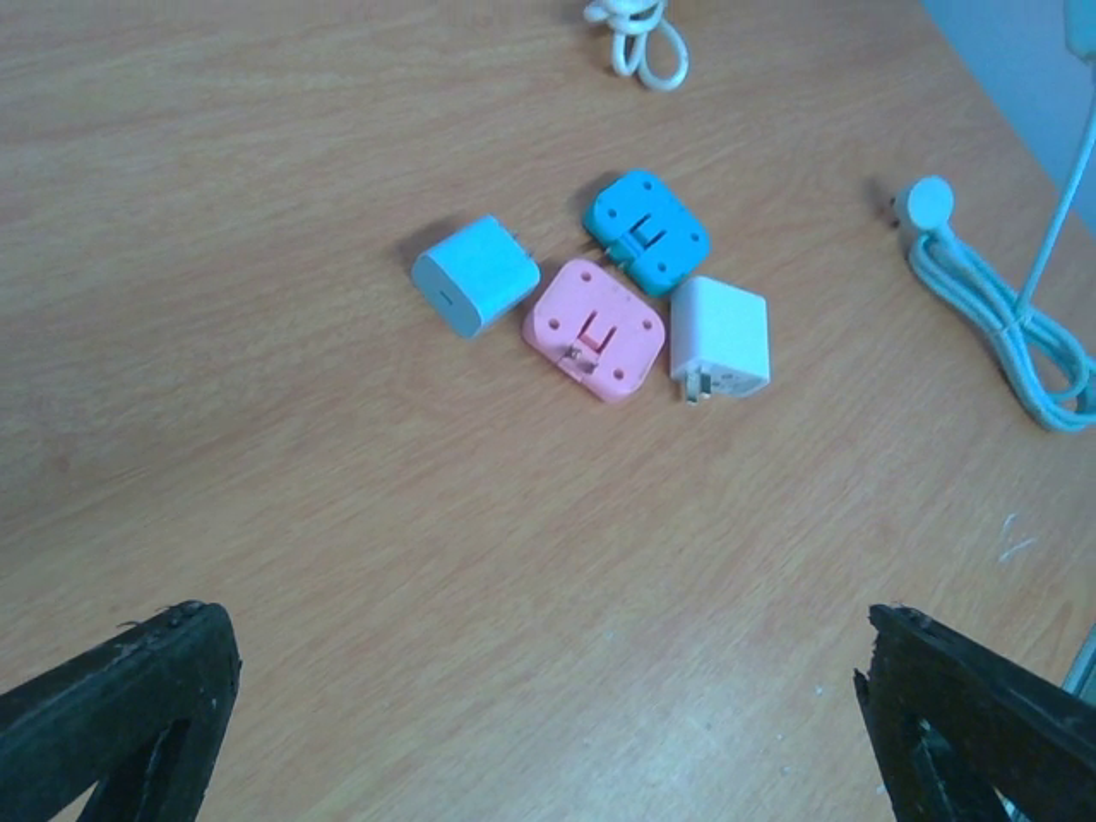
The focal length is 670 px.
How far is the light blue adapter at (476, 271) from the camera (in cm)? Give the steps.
True size ≈ 5.0 cm
Edges: (434, 307), (516, 239)
Apparent size = sqrt((516 - 434)^2 + (307 - 239)^2) = 107 px
Distance = focal length * true size / apparent size = 670 * 5.0 / 107 = 31.3 cm
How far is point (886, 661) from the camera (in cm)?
8.8
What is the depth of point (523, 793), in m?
0.259
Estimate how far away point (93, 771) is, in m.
0.067
